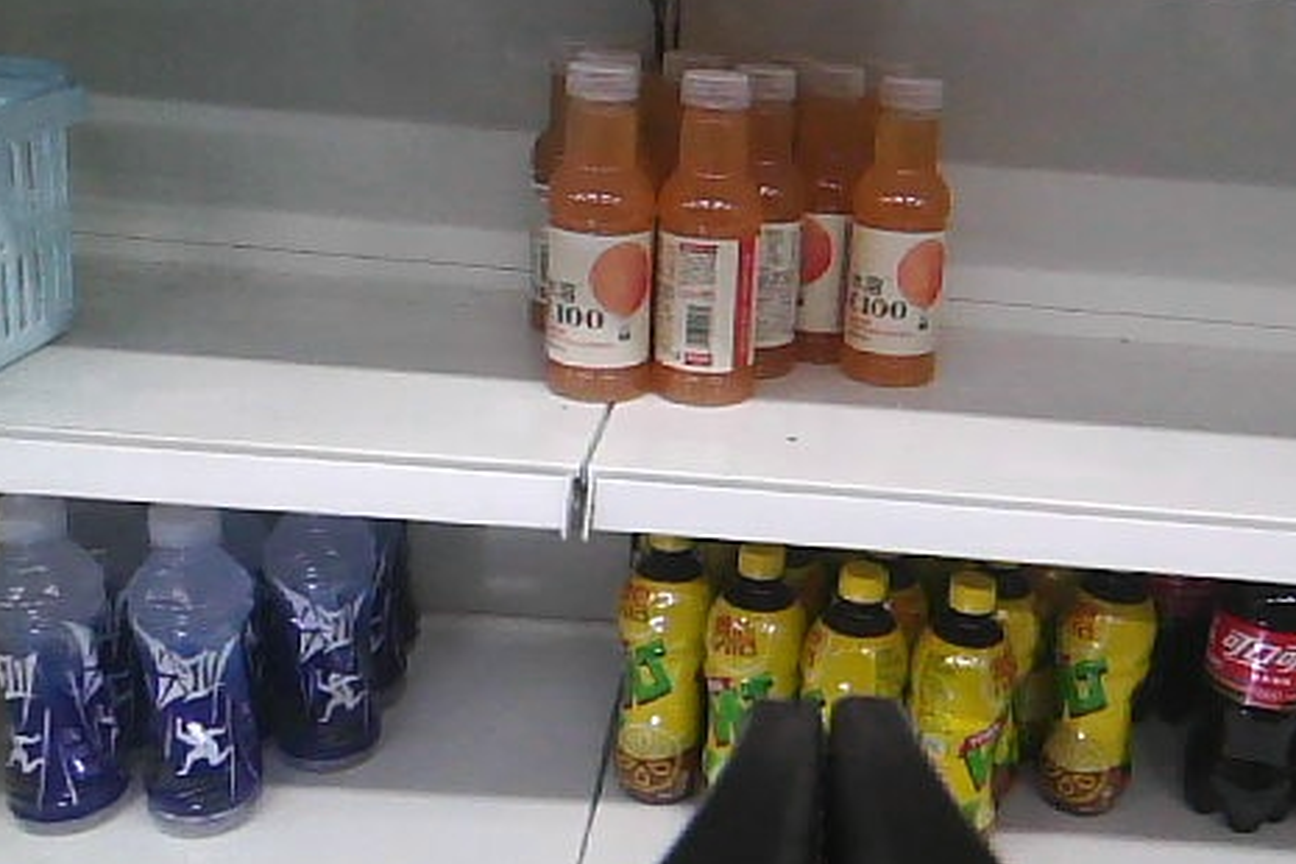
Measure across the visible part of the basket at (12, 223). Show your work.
Actual size ≈ 18.6 cm
Endpoints: (12, 59), (12, 358)
Apparent size = 358 − 59 = 299 px
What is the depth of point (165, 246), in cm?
103.4
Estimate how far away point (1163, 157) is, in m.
1.024
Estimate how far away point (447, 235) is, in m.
1.039
